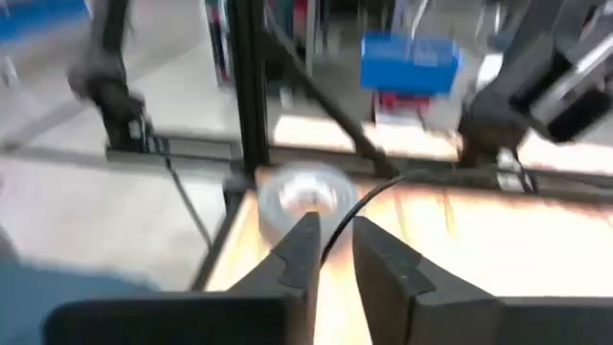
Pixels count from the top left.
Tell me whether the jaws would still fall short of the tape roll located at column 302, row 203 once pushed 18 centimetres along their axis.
Yes

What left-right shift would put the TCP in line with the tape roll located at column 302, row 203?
Probably 1.9 centimetres to the left.

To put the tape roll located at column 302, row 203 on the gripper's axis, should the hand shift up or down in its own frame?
Go down.

